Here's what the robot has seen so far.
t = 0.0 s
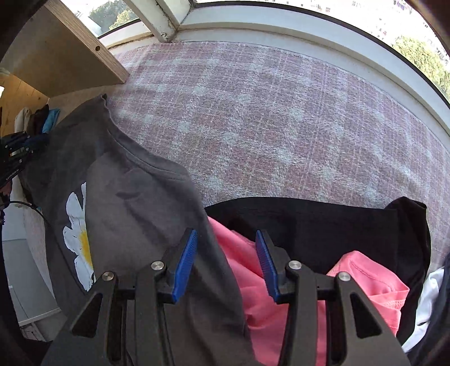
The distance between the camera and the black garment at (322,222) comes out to twelve centimetres.
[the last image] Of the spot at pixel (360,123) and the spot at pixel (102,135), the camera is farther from the spot at pixel (102,135).
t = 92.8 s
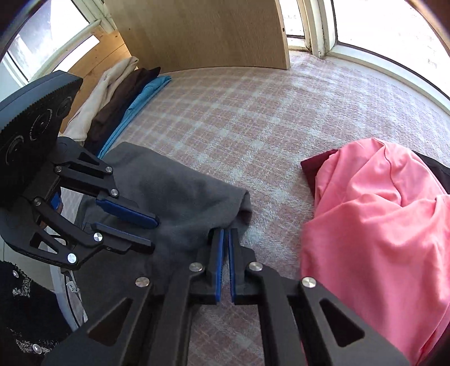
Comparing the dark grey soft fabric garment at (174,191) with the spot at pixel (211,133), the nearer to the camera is the dark grey soft fabric garment at (174,191).
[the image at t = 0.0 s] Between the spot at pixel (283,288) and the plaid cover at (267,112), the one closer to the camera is the spot at pixel (283,288).
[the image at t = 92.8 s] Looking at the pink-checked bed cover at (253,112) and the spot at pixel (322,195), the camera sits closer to the spot at pixel (322,195).
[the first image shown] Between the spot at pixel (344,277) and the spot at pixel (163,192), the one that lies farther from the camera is the spot at pixel (163,192).
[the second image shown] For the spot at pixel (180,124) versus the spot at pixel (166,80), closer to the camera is the spot at pixel (180,124).
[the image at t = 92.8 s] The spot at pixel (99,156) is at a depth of thirty centimetres.
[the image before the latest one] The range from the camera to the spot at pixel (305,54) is thirteen centimetres.
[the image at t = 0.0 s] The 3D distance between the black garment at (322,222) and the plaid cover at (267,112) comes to ten centimetres.
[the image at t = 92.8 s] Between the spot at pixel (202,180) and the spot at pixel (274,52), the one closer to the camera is the spot at pixel (202,180).
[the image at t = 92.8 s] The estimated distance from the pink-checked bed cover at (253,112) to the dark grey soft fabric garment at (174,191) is thirteen centimetres.
